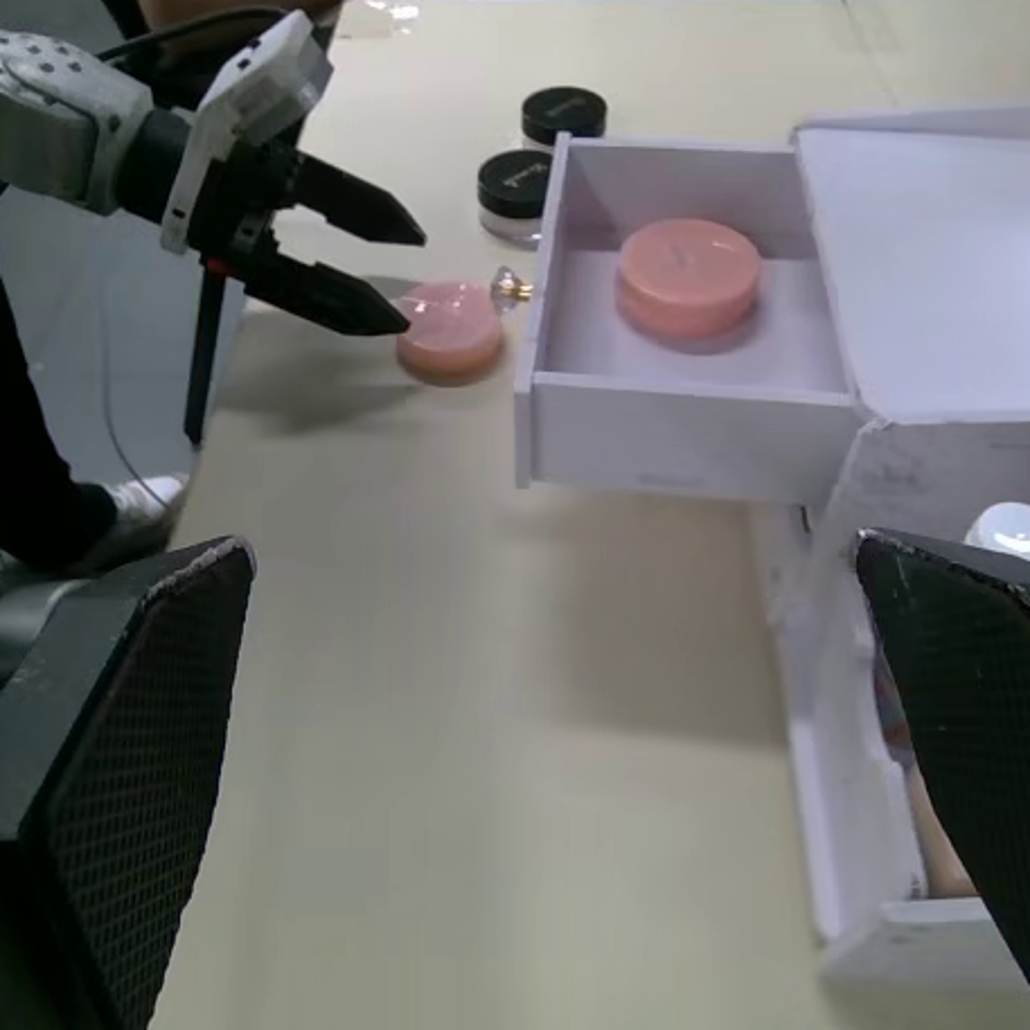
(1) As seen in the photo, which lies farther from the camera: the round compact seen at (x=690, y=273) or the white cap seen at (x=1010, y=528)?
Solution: I think the round compact.
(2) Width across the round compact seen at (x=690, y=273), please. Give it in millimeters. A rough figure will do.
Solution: Around 49 mm, I'd say.
